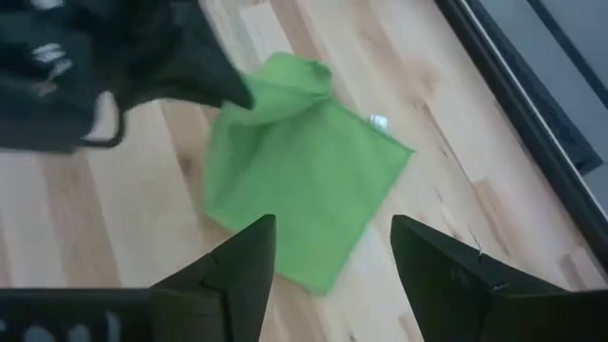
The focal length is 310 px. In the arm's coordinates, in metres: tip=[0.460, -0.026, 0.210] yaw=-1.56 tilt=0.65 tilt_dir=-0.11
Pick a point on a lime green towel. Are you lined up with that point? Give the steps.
Lime green towel: at (302, 165)
Spot straight below the gripper: (295, 249)
Error right in the image: about 0.006 m
Error up in the image: about 0.092 m
Image right, in the arm's axes = (cos(yaw), sin(yaw)) = (cos(-1.56), sin(-1.56)) = (0.011, -1.000)
Image up, in the arm's axes = (-sin(yaw), cos(yaw)) = (1.000, 0.011)
Move = error right * image right + error up * image up = 0.006 * (0.011, -1.000) + 0.092 * (1.000, 0.011) = (0.092, -0.005) m
Goal = tip + move = (0.460, -0.026) + (0.092, -0.005) = (0.552, -0.031) m
Length of the move = sqrt(0.092^2 + (-0.005)^2) = 0.092 m
Lined up (within 0.02 m)? 0.092 >= 0.02, so no
